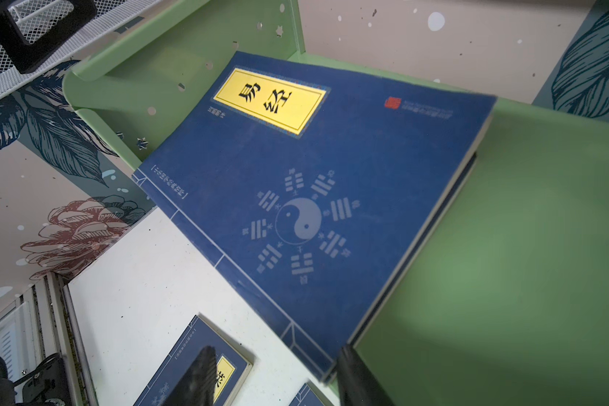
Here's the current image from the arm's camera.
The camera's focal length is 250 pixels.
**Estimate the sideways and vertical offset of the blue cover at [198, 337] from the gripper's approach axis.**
left 0.124 meters, down 0.259 meters

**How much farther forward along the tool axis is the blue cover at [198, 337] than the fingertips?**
0.215 meters

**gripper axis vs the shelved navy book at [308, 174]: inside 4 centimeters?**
no

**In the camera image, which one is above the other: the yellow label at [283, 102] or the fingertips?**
the yellow label at [283, 102]

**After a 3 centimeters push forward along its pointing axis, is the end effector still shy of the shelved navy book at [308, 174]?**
yes

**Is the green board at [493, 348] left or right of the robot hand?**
right

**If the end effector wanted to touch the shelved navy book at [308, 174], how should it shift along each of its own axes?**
right 0.019 meters, up 0.047 meters, forward 0.065 meters

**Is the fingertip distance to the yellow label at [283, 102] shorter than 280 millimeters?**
yes

